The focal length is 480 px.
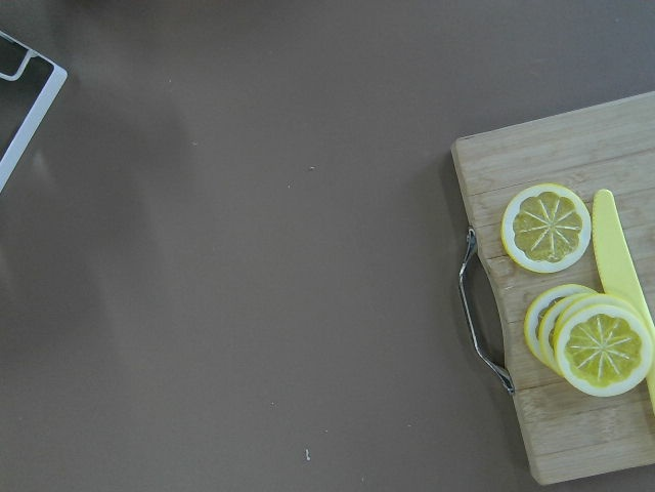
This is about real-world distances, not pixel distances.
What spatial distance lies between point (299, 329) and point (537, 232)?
17.8cm

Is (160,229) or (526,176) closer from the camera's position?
(526,176)

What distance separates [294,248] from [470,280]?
128 mm

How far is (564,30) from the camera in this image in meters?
0.34

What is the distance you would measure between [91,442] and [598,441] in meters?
0.36

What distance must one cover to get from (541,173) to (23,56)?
1.284 feet

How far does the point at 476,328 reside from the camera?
0.34 metres

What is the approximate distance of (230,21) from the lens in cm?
36.1

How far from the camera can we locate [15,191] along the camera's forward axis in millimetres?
369

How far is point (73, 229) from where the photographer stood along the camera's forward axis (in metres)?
0.36

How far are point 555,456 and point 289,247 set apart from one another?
229 mm

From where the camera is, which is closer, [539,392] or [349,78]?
[539,392]

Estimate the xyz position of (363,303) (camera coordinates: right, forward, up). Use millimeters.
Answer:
(26, 345, -40)

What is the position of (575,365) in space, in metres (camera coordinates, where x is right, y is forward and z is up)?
(0.156, 0.300, -0.074)

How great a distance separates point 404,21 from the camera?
0.35 m

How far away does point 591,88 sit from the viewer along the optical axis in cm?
33.8

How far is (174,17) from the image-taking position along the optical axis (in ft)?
1.20

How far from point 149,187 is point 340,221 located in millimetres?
147

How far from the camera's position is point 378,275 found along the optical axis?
13.57 inches

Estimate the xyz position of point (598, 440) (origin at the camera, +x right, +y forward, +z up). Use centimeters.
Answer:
(17.8, 31.2, -12.6)

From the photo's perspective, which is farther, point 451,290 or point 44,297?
point 44,297
